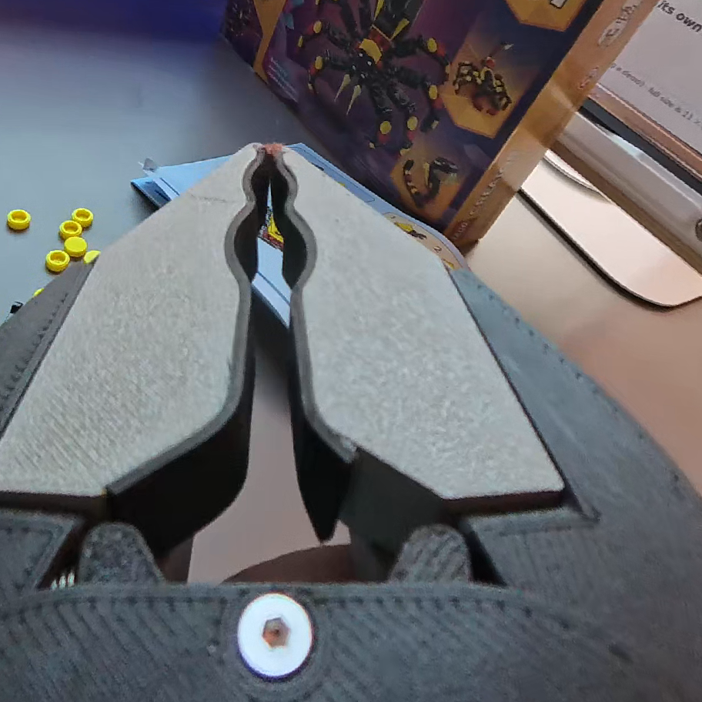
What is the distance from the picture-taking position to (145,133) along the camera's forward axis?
0.265 meters

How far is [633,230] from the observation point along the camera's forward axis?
0.385m

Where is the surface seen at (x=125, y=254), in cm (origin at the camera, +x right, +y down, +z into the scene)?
(-3.6, -1.5, 9.3)

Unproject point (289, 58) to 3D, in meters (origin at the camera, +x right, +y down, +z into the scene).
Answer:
(-0.034, -0.159, 0.310)

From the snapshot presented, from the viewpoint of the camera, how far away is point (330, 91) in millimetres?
297

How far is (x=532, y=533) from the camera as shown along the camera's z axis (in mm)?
70

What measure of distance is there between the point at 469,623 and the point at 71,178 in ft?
0.755

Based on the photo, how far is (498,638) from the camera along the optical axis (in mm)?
58

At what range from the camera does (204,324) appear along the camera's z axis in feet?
0.278

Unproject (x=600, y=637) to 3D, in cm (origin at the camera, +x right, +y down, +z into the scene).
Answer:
(1.9, 2.2, 5.9)

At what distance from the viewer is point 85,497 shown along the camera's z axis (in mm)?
66

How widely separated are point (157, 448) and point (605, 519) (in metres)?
0.047

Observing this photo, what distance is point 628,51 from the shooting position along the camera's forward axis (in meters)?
0.280

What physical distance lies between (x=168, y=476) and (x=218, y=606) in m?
0.017

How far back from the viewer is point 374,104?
0.282 metres

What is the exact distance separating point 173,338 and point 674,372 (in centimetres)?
29.1
